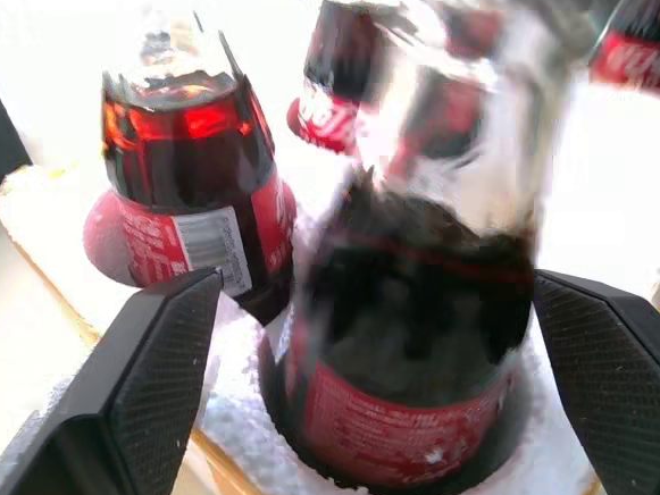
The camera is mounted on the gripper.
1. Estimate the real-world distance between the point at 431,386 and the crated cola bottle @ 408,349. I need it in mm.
Approximately 9 mm.
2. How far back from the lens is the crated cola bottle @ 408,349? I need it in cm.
Depth: 8.1 cm.
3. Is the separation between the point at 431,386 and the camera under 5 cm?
No.
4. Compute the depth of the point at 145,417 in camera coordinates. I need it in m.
It's 0.064 m away.
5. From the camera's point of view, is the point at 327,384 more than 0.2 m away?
No.
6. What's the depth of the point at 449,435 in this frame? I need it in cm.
I'd estimate 8.9 cm.
